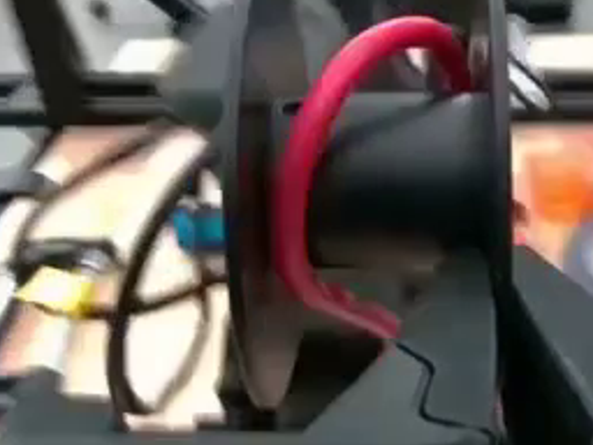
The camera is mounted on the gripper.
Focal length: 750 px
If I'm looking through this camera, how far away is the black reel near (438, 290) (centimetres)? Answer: Approximately 8.7 centimetres.
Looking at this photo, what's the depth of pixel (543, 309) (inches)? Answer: Roughly 3.2 inches.
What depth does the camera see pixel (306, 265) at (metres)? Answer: Depth: 0.121 metres.
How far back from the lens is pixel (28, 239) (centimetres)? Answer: Roughly 60.5 centimetres.
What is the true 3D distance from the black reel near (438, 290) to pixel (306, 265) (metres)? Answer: That's roughly 0.037 metres.
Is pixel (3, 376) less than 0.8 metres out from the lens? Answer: yes
